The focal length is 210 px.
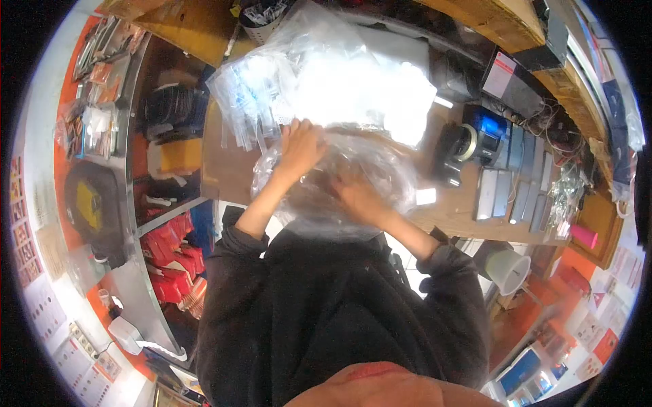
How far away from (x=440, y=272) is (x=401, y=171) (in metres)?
0.221

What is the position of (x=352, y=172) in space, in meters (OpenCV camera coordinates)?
(0.050, -0.060, 0.488)

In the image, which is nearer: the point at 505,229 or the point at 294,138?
the point at 294,138

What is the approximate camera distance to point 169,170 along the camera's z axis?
40.78 inches

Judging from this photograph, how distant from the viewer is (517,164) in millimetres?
514

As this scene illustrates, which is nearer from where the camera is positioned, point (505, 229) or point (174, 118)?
point (505, 229)

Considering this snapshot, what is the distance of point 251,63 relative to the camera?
0.385 metres

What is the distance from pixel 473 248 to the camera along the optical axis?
148.2 centimetres

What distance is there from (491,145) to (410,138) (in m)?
0.240

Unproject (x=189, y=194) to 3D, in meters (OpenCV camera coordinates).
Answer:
(-0.944, -0.029, 1.158)

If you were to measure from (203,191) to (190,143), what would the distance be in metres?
0.759

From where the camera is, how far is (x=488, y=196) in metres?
0.533

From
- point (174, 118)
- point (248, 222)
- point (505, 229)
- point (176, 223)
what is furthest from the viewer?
point (176, 223)

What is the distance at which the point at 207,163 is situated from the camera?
0.483 metres

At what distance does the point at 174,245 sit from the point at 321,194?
46.10 inches

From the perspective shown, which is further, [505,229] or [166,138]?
[166,138]

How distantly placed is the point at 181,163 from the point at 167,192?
0.274 meters

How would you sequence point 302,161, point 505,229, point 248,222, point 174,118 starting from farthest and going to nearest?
point 174,118
point 505,229
point 302,161
point 248,222

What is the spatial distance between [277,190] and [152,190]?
4.467ft

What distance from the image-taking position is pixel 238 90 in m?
0.421

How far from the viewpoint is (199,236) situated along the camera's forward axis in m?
1.278

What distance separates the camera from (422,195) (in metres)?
0.533

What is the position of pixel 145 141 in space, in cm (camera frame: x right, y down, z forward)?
(-134.1, -41.3, 101.8)
